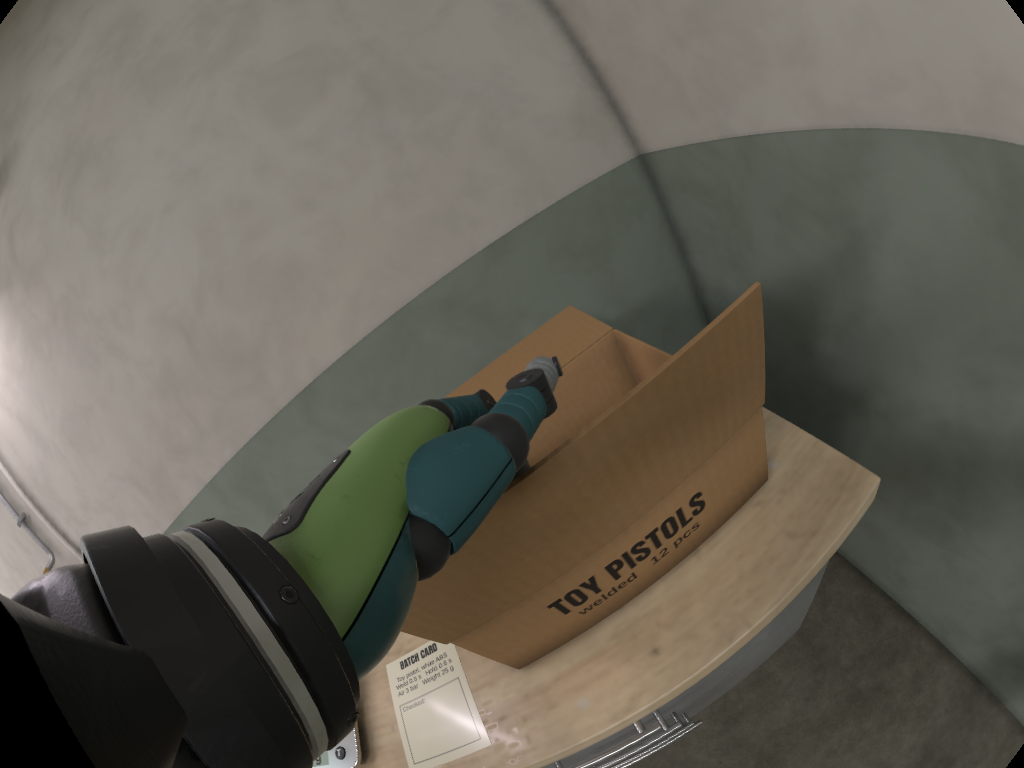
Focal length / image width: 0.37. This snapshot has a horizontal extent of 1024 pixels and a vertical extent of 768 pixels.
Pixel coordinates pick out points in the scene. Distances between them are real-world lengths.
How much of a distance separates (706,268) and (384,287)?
2.099 ft

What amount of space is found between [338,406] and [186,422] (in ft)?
1.093

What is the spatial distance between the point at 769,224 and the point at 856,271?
0.540 feet

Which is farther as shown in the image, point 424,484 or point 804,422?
point 804,422

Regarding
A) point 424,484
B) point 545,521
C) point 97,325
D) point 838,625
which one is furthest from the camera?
point 838,625

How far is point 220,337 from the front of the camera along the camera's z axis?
0.517 metres

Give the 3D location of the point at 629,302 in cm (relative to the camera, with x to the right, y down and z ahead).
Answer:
(24.3, -16.8, 74.2)

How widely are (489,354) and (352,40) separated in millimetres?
632

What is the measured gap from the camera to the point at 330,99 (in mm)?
436

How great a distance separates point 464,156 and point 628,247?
0.361 m

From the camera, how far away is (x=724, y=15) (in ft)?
0.838

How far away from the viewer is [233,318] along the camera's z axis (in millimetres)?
515

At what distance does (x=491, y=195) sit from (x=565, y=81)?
10.90 inches

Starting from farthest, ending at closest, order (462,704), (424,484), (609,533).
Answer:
(462,704), (609,533), (424,484)

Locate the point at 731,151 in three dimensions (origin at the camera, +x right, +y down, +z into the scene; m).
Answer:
(0.339, -0.359, 0.436)

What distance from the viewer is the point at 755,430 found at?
0.831 feet

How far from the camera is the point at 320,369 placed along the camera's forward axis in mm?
600

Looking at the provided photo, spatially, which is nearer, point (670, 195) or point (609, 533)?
point (609, 533)

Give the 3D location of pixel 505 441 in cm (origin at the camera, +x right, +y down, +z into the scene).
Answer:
(-0.2, 1.8, 11.9)

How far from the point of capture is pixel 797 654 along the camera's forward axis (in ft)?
2.015

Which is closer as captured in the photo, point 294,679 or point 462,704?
point 294,679

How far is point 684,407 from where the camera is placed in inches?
7.64

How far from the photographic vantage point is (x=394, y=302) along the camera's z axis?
60.2 cm
